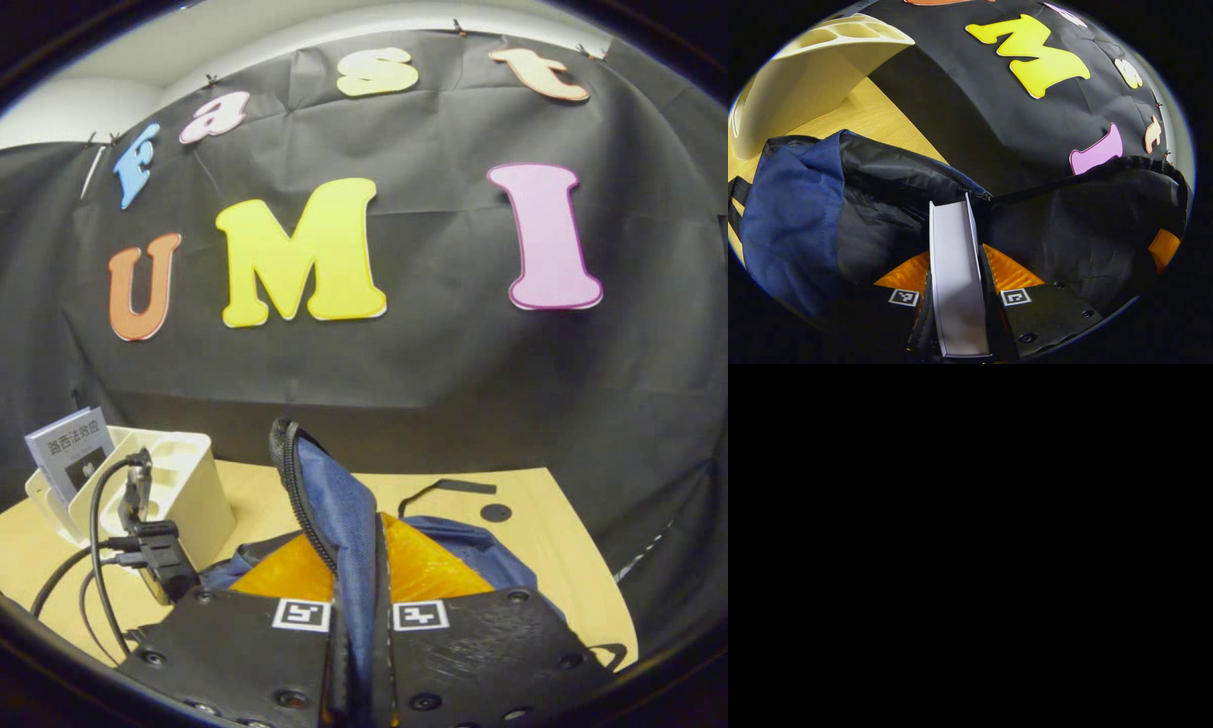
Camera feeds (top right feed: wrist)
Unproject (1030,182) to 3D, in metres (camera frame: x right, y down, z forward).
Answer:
(0.204, 0.002, 0.517)

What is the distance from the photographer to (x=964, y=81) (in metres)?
0.34

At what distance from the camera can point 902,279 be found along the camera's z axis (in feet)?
0.27

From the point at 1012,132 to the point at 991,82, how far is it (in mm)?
168

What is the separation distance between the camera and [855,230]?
14.1 cm

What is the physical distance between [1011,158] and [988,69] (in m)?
0.30

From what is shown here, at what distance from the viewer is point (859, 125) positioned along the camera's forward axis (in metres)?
0.23

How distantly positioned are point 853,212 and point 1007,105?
1.439 ft

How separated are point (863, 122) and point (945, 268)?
0.31 m

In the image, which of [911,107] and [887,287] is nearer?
[887,287]

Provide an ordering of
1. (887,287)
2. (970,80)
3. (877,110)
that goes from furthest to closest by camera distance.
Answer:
1. (970,80)
2. (877,110)
3. (887,287)

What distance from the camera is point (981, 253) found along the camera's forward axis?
0.394 ft

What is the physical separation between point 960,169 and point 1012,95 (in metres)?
0.31

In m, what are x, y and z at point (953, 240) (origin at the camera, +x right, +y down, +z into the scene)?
(-0.013, 0.053, 0.120)

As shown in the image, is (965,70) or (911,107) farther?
(911,107)

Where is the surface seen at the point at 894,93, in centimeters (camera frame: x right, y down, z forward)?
(-21.0, -28.6, 35.1)

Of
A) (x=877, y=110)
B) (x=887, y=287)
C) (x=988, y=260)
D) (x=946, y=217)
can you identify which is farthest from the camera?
(x=877, y=110)

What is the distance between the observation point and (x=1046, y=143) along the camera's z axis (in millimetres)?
435

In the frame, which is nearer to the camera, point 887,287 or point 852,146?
point 887,287

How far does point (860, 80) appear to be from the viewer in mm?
161

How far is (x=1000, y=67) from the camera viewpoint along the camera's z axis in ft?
1.07

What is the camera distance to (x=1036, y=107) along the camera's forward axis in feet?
1.27

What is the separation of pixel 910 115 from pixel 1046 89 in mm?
412
